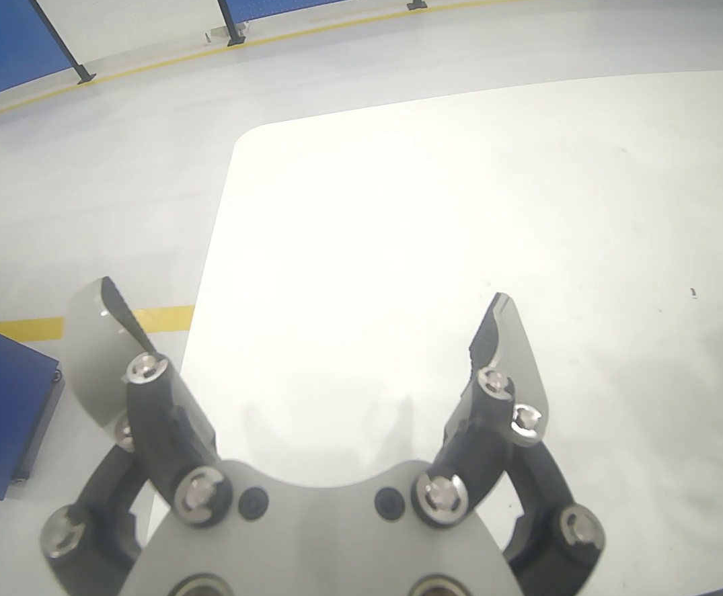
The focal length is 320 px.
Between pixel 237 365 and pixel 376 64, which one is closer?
pixel 237 365

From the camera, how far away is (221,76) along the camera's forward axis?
2146 mm

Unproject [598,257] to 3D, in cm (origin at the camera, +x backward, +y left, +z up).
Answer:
(-32.9, -23.2, 3.9)

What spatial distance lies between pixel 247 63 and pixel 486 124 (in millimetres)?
2531

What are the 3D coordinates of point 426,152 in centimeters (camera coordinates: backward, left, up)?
(-43.5, -8.8, 19.6)

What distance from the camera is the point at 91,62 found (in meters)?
2.438

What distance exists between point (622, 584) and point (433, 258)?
27.8cm

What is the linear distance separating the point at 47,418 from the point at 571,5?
148.50 inches

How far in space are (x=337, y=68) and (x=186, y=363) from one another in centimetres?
230.7

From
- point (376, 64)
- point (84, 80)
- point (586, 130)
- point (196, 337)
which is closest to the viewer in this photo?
point (196, 337)

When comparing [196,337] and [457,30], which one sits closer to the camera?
[196,337]

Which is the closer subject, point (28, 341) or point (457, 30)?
point (28, 341)

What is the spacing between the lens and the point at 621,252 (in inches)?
13.00

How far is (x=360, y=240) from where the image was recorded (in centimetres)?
36.3

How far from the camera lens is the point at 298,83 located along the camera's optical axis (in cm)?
195.5

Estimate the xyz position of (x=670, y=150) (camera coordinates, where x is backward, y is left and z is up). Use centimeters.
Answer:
(-40.2, -38.8, 18.4)

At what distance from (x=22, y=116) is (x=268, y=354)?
12.683 feet

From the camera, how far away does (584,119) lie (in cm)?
44.6

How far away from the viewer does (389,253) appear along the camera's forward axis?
1.153 feet

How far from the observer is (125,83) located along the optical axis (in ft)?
7.618

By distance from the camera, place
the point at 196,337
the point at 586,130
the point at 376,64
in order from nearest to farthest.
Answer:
the point at 196,337 → the point at 586,130 → the point at 376,64

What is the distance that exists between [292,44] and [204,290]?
2.767m

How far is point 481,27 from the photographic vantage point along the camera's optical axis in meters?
2.091
